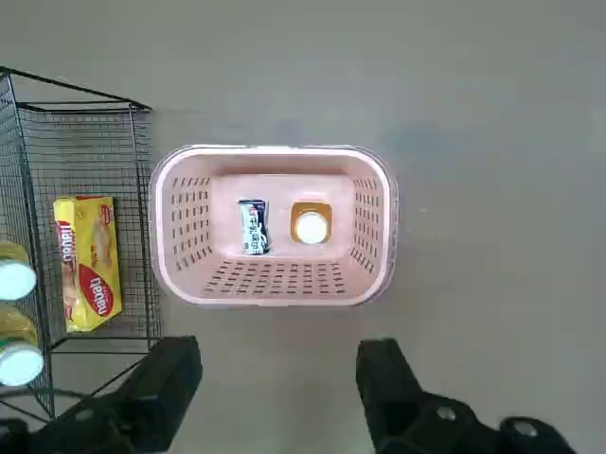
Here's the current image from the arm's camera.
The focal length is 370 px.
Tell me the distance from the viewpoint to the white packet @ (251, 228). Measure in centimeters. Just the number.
59.2
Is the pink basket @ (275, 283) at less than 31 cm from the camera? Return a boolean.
false
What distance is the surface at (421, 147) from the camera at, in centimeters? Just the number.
59.6
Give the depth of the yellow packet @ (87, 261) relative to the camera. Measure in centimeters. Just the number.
55.0
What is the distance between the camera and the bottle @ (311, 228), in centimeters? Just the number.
44.8
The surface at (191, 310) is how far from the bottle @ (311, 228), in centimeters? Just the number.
31.4
